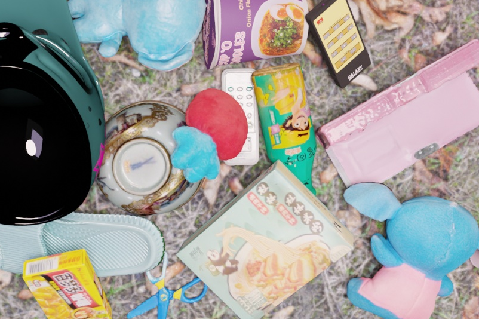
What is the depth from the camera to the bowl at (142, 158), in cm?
71.9
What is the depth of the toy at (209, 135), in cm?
69.6
